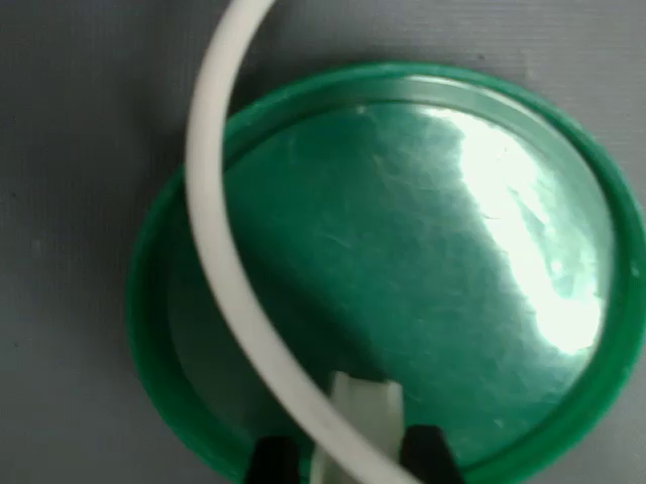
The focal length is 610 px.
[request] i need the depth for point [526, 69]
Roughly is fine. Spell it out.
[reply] Ten centimetres.
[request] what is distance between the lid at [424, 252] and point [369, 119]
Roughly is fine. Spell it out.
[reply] Three centimetres.
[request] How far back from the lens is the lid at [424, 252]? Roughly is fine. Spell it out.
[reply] Eleven centimetres.
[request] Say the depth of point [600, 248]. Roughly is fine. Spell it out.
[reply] Eleven centimetres.
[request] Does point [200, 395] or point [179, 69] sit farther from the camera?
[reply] Point [200, 395].
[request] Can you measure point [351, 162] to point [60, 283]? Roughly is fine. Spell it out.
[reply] Six centimetres.
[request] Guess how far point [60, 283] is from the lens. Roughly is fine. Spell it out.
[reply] Eleven centimetres.
